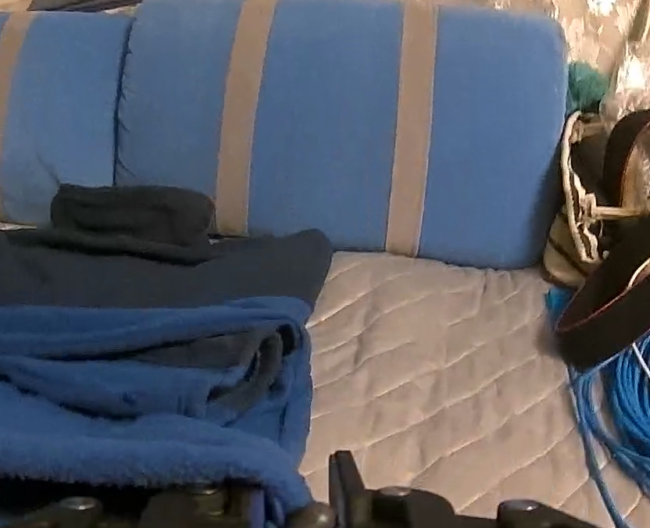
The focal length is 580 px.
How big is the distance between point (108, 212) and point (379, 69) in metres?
0.367

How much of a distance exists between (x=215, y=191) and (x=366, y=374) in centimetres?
33.1

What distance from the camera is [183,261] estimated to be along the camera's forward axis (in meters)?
0.652

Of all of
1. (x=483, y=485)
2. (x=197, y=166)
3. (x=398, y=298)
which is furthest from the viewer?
(x=197, y=166)

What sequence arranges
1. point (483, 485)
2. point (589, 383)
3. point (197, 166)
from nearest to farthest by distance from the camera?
point (483, 485) → point (589, 383) → point (197, 166)

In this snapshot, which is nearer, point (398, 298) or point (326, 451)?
point (326, 451)

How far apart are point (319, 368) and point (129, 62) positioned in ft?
1.596

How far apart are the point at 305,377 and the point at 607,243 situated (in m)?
0.401

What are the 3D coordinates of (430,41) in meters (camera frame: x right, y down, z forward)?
(0.129, -0.272, 0.667)

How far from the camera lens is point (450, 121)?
67.2cm

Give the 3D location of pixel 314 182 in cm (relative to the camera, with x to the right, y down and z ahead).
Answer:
(-1.2, -9.9, 70.2)

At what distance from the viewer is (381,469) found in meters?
0.407

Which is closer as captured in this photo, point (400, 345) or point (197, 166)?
point (400, 345)

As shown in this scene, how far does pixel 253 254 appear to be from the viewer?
0.598 meters

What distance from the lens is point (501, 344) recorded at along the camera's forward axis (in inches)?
22.21

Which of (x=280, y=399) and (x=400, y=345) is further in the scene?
(x=400, y=345)

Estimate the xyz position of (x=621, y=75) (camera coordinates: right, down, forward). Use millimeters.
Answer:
(371, -245, 639)

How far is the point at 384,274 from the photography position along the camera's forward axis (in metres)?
0.671

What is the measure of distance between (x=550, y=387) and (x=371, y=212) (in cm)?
30.6

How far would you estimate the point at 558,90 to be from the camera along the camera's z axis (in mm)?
665

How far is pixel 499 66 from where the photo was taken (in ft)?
2.162

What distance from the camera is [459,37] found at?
66.3 cm

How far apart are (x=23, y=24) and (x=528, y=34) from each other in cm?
68.7
